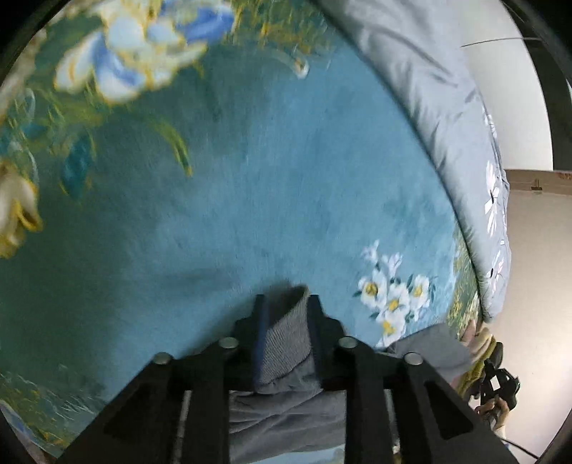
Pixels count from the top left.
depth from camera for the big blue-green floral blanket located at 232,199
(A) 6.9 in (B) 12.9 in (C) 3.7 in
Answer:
(A)
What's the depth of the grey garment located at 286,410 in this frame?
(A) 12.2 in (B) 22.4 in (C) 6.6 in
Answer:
(C)
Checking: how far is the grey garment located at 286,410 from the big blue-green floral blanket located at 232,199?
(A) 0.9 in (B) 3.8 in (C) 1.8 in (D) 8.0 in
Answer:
(D)
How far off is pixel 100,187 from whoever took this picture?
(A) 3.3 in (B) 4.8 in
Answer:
(B)
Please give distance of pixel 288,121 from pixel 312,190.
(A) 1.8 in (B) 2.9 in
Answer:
(B)
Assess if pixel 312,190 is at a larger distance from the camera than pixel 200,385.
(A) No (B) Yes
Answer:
(B)
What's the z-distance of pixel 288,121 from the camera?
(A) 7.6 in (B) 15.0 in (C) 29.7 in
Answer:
(A)
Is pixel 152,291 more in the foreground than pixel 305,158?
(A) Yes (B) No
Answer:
(A)
